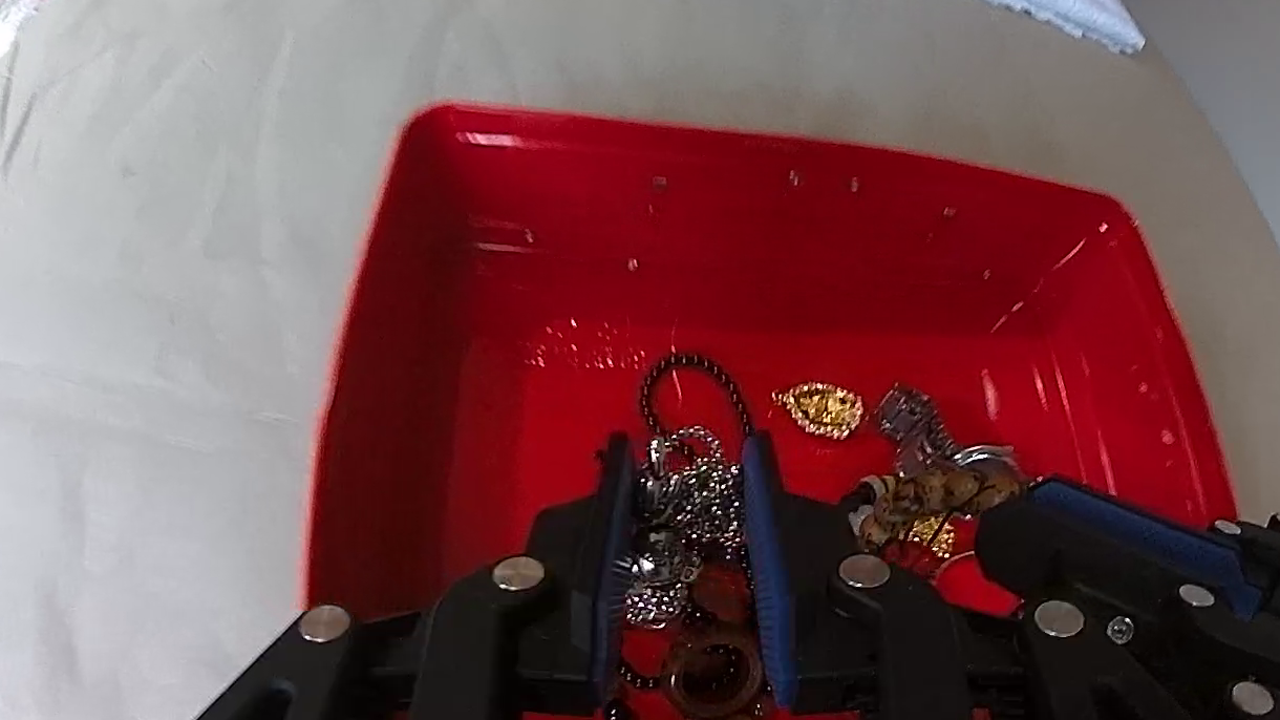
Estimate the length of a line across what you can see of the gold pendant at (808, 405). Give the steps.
Physical size ≈ 3.1 cm
Edges: (772, 395), (860, 420)
Apparent size = √((860 - 772)² + (420 - 395)²) = 91 px
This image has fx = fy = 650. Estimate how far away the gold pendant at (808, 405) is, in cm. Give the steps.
Depth = focal length × physical size / apparent size = 650 × 3.1 / 91 = 22.1 cm
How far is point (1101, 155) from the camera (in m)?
0.339
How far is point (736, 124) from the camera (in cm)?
27.3
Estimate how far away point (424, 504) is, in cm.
16.3
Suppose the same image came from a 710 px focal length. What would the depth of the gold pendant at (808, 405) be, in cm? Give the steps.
Depth = focal length × physical size / apparent size = 710 × 3.1 / 91 = 24.2 cm
